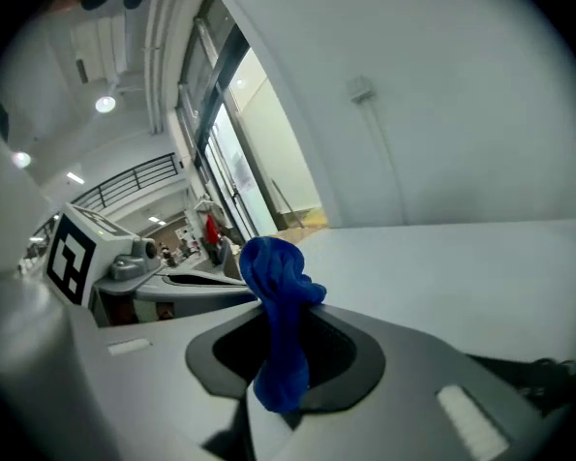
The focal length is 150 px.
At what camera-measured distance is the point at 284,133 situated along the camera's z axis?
106.1 cm

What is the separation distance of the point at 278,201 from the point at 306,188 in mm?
445

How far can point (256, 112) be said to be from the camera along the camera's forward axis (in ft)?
3.725

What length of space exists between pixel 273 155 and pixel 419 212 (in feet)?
3.990

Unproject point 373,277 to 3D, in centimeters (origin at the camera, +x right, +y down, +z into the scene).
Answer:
(18.5, 10.2, 28.5)

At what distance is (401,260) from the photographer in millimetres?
287

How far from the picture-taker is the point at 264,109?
1.056 meters

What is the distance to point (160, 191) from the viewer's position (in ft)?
10.378

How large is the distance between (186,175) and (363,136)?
3.887 meters

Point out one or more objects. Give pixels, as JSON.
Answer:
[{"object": "cloth", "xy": [276, 275]}]

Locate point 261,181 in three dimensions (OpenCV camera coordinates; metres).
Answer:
(-0.283, -0.530, 1.530)

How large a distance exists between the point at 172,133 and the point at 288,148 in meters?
3.573

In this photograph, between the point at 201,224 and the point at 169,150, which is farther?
the point at 169,150

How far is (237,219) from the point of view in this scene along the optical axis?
101.15 inches

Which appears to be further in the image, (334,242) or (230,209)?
(230,209)

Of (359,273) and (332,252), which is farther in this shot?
(332,252)

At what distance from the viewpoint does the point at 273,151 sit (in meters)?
1.243

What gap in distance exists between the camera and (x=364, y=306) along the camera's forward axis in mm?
231
